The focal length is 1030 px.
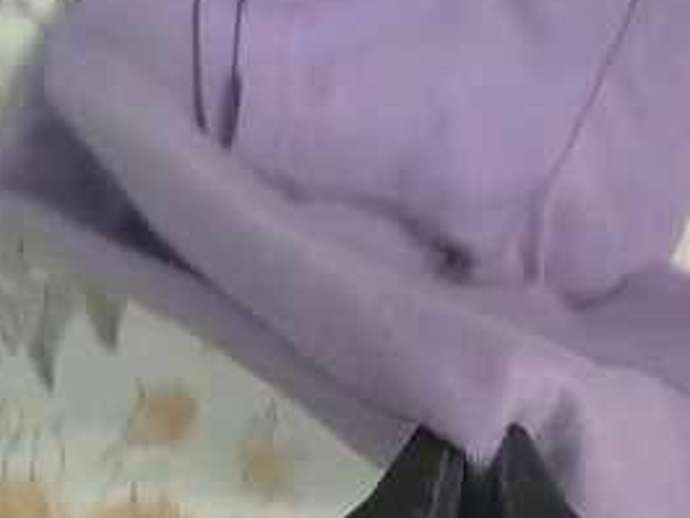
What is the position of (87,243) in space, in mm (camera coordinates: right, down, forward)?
(-55, -3, 229)

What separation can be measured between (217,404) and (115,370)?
0.033 m

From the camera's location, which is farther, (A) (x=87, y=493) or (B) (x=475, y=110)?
(B) (x=475, y=110)

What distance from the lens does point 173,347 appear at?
0.298 m

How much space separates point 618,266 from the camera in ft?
1.155

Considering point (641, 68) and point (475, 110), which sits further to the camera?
point (641, 68)

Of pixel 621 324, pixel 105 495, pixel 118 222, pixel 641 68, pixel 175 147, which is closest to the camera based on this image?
pixel 175 147

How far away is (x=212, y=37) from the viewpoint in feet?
0.907

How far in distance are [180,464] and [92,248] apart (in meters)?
0.100

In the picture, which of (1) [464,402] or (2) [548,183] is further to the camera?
(2) [548,183]

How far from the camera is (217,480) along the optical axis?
312 mm

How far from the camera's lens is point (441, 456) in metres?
0.125

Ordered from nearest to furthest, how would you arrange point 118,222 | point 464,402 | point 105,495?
point 464,402, point 118,222, point 105,495

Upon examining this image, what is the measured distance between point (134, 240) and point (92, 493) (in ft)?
0.294

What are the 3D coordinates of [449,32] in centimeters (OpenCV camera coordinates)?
(3.2, -6.8, 31.2)

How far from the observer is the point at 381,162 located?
0.305 m

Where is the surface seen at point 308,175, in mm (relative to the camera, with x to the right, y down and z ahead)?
(-10, -23, 295)

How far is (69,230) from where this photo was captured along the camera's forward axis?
234 millimetres

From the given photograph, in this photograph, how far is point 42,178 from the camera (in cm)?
25.6

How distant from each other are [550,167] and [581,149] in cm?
1.4

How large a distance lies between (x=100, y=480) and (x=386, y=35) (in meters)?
0.151

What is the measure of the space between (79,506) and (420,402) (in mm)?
176

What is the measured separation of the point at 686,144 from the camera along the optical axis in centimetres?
36.1
